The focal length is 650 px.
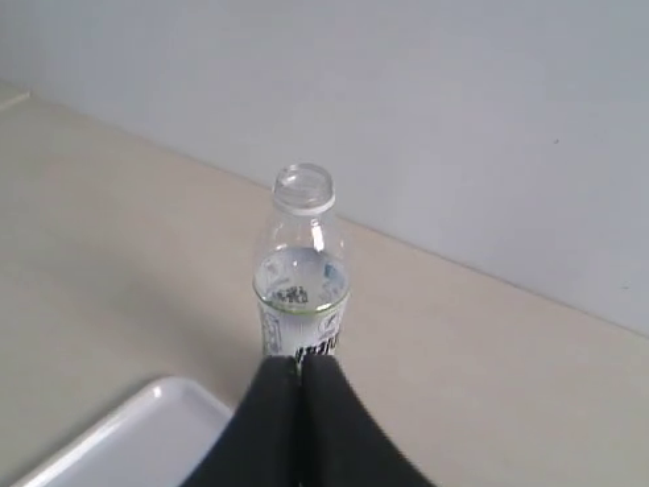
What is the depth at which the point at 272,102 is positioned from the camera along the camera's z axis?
0.73 metres

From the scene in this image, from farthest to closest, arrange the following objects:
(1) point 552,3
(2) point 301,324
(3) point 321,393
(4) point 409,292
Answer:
1. (4) point 409,292
2. (1) point 552,3
3. (2) point 301,324
4. (3) point 321,393

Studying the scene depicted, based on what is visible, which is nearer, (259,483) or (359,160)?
(259,483)

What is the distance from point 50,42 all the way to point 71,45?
0.05m

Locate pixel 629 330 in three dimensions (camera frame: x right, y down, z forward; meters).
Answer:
(0.291, 0.083, 0.646)

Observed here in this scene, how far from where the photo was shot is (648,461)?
0.53 metres

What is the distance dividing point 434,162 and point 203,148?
1.075 feet

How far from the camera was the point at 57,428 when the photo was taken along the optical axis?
1.712 feet

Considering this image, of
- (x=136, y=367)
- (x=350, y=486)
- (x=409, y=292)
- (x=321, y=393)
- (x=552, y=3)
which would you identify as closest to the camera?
(x=350, y=486)

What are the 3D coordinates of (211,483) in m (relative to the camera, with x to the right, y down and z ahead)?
(-0.013, 0.028, 0.077)

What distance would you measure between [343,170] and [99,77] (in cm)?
39.3

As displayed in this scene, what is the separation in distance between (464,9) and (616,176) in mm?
191

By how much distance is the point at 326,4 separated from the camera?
622 mm

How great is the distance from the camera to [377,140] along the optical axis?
2.228 ft

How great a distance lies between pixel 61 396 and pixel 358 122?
388mm

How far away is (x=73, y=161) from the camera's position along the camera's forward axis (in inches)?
33.29

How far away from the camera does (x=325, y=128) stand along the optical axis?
2.328 feet

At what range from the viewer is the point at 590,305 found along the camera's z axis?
0.65 m

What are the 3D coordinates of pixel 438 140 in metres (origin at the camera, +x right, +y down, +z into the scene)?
(0.111, -0.101, 0.641)

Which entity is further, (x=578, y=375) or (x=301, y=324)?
(x=578, y=375)

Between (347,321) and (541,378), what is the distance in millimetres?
180

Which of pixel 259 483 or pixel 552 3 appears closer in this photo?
pixel 259 483

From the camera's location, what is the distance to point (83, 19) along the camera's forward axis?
82.9cm
